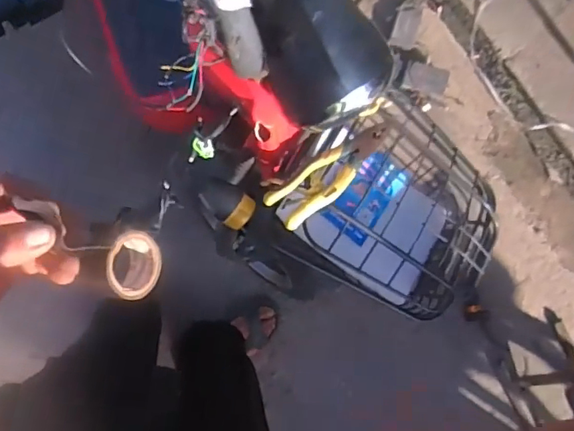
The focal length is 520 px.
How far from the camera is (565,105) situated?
165.9cm

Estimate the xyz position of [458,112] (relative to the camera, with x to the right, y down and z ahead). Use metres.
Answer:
(0.513, -0.309, 1.550)

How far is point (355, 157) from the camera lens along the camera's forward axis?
0.624m

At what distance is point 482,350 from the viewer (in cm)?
148.5

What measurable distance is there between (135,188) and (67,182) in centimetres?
29.8

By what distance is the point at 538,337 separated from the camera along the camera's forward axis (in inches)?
62.73

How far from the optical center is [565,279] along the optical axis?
1603 millimetres

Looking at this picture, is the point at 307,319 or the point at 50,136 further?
the point at 307,319

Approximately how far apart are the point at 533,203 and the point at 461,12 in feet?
2.047

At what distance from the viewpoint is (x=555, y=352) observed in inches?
62.40

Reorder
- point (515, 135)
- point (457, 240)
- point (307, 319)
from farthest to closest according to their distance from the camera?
point (515, 135), point (307, 319), point (457, 240)

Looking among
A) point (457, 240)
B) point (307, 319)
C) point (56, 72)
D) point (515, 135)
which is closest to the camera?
point (457, 240)

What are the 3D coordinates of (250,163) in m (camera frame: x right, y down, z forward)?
(-0.044, -0.064, 0.633)

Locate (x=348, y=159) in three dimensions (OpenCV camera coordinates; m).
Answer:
(0.074, -0.068, 0.628)

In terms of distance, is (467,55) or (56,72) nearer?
(56,72)

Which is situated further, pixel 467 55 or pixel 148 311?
pixel 467 55

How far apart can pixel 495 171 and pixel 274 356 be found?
2.829 feet

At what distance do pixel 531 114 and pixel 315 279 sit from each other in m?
0.875

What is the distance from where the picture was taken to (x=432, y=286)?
2.497ft

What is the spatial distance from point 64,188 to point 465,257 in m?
1.014

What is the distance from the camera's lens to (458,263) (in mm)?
746

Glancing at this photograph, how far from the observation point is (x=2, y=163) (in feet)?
4.282

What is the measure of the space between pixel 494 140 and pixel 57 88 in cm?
124.8
